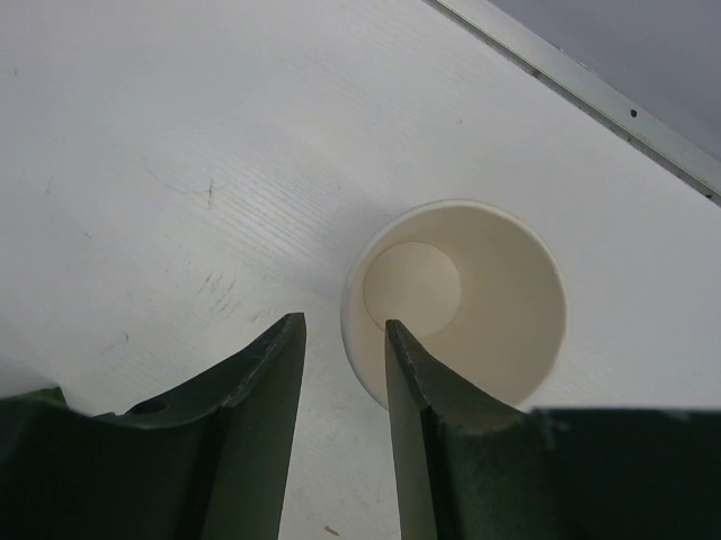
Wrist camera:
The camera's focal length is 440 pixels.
Q: How far into the scene is point (472, 147), counting from the camera in millimeters?
A: roughly 311 millimeters
Q: Tell me how far into the scene point (54, 358) sits, measured from the camera. I need it in millimeters.
A: roughly 306 millimeters
Q: From this vantage point, how far off is point (372, 434) in millimeters?
A: roughly 319 millimeters
Q: Checking: how far is point (115, 208) from point (372, 434) in millimeters?
A: roughly 240 millimeters
Q: Give me the range from the camera to point (691, 242). I need it in millimeters.
A: roughly 322 millimeters
